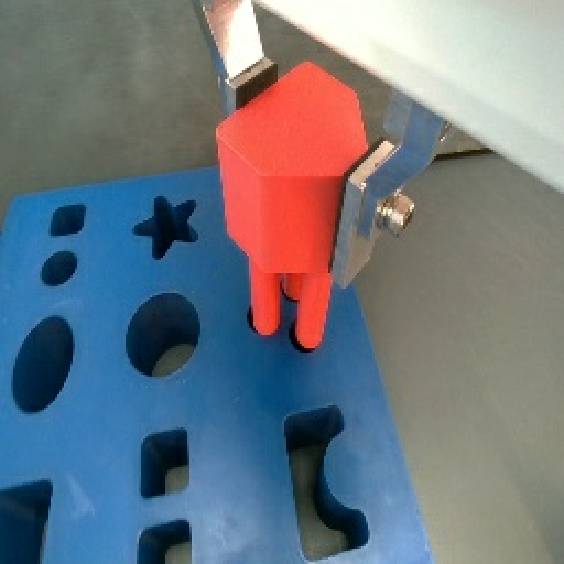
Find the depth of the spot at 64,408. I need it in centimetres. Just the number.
18.1

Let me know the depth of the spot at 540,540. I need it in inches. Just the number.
7.9

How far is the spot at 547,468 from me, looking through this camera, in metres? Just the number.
0.219

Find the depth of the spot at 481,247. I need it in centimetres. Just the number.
30.2

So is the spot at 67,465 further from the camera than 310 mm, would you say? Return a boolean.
false

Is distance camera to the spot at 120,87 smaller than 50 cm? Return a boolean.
true

